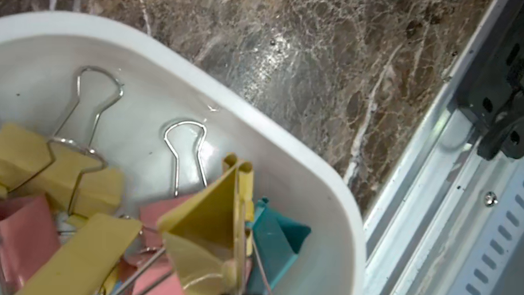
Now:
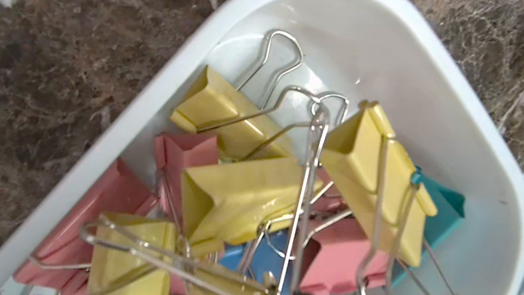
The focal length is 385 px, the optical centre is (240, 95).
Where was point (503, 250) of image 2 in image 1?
[343, 246]
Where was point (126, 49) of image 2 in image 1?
out of view
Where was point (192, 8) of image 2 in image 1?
out of view
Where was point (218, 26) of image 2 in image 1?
out of view
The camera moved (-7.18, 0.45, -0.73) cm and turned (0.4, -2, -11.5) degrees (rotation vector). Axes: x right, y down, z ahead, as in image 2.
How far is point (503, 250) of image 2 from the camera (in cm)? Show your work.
Match in image 1: (343, 246)
Lens distortion: small, but non-square pixels can throw off triangulation
Depth by eye ≈ 15.3 cm
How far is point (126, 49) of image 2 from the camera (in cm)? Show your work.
Match in image 1: out of view, so can't triangulate
Depth by eye ≈ 15.5 cm
